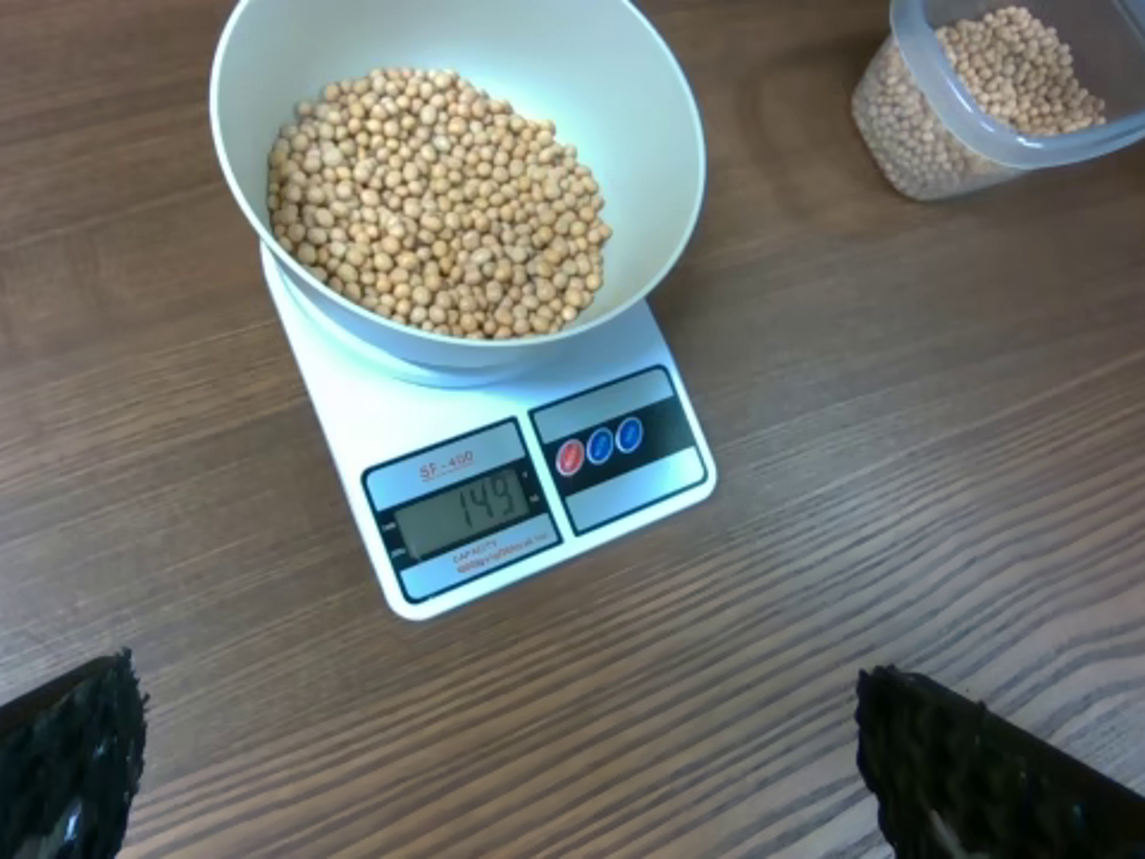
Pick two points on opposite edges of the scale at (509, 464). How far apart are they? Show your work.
True span ≈ 14.9 cm
Edges: (326, 439), (650, 317)
Apparent span = sqrt((650 - 326)^2 + (439 - 317)^2) = 346 px
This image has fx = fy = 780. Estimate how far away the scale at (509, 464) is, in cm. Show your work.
Depth = focal length * true span / apparent span = 780 * 14.9 / 346 = 33.6 cm
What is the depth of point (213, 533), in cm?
30.2
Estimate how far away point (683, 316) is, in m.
0.376
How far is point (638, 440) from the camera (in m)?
0.333
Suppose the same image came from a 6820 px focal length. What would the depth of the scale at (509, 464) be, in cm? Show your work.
Depth = focal length * true span / apparent span = 6820 * 14.9 / 346 = 293.7 cm
